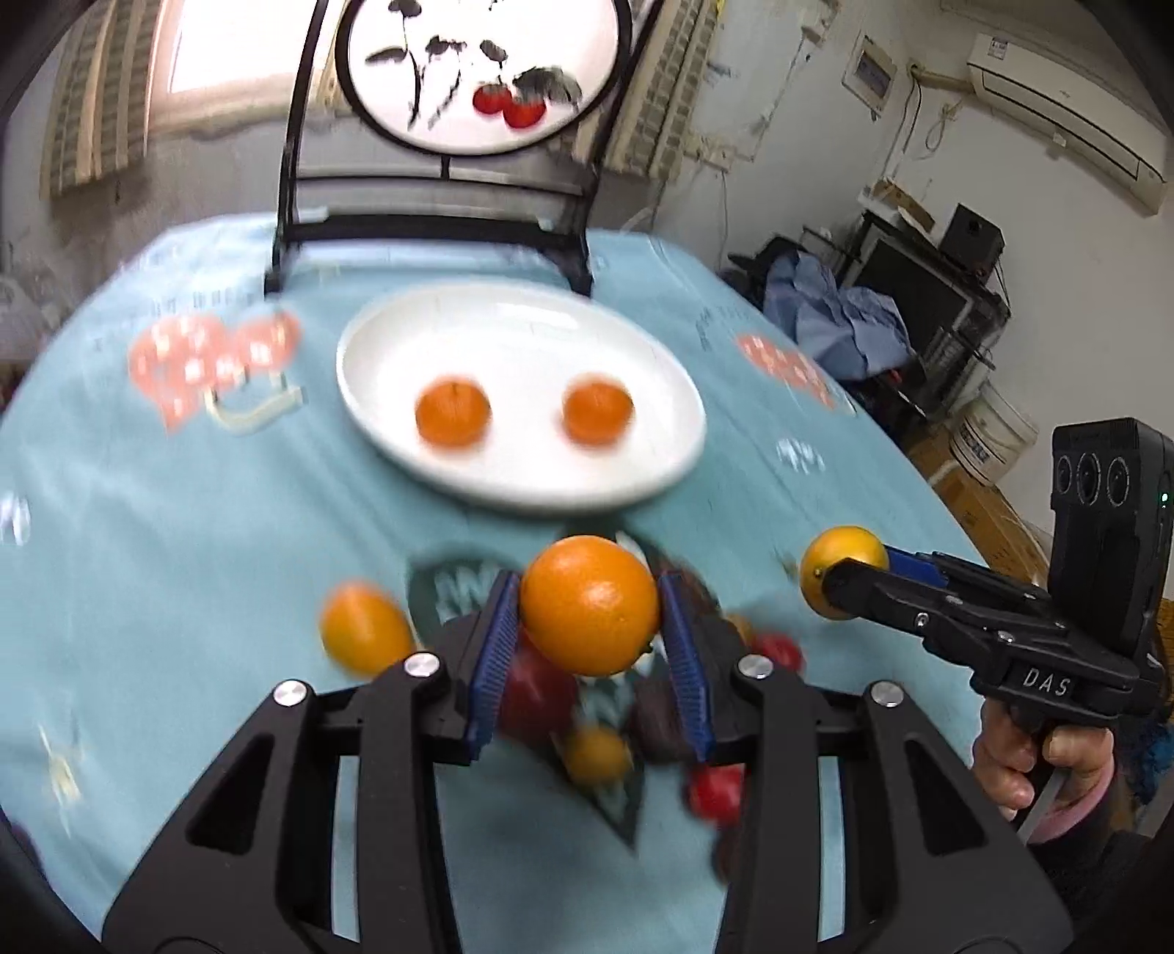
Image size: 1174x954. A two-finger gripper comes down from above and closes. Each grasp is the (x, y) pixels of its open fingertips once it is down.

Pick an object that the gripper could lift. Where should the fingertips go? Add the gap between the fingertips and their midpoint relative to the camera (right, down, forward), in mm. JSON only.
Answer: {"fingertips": [[532, 415], [649, 450]], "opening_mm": 80, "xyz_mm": [3, -21, 291]}

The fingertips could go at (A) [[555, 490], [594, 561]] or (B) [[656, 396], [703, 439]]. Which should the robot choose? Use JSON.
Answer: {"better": "A", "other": "slips"}

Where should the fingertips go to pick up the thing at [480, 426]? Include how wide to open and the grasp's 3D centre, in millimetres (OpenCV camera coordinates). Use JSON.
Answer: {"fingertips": [[648, 409], [708, 424]], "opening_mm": 52, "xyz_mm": [70, -37, 336]}

